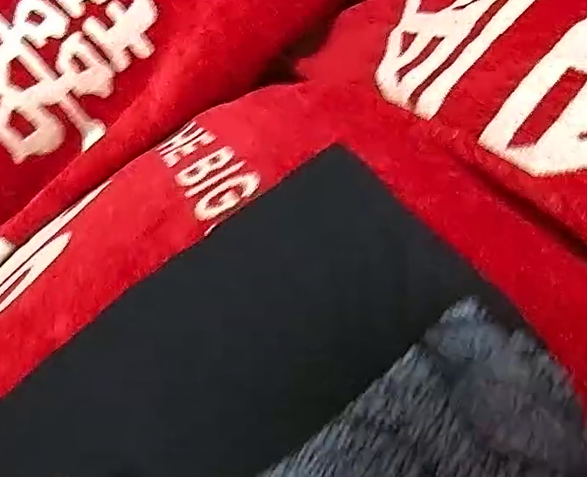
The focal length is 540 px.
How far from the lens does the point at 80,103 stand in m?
0.449

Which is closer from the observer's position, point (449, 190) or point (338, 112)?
point (449, 190)

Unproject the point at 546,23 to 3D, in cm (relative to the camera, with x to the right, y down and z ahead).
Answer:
(12.7, -11.5, 23.6)

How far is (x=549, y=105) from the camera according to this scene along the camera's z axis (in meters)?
0.206

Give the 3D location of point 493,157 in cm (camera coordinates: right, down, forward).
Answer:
(8.3, -3.6, 21.2)

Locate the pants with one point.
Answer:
[198,345]

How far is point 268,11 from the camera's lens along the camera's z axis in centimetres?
40.7

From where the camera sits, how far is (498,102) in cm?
22.8

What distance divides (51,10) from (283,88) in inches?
9.64

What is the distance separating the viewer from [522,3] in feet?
0.848

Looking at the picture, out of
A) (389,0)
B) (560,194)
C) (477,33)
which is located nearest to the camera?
(560,194)

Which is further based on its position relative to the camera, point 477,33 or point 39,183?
point 39,183

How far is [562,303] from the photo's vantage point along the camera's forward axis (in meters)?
0.153

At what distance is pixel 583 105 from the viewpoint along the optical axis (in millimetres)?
193

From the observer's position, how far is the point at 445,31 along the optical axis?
0.975 feet

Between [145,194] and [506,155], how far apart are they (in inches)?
8.22

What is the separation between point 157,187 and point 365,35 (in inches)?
7.31

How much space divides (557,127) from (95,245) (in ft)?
0.812
